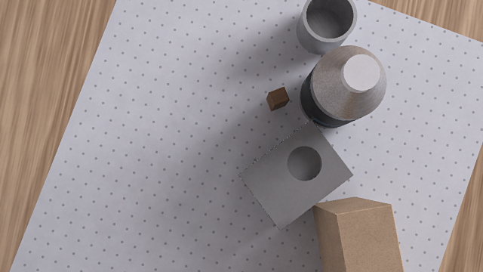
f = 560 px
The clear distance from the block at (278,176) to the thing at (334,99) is 0.006 m.
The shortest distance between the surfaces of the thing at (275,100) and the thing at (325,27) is 0.057 m.
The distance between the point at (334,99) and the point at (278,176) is 0.105 m.
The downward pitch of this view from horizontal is 86°.
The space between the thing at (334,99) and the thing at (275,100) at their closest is 0.016 m.
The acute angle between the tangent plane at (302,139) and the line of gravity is 90°.
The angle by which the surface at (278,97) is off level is 0°.
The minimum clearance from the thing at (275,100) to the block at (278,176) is 0.029 m.
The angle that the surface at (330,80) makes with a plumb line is 33°.
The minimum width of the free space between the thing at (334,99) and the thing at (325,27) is 0.015 m.
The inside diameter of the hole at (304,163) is 0.034 m.
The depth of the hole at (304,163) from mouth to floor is 0.010 m.
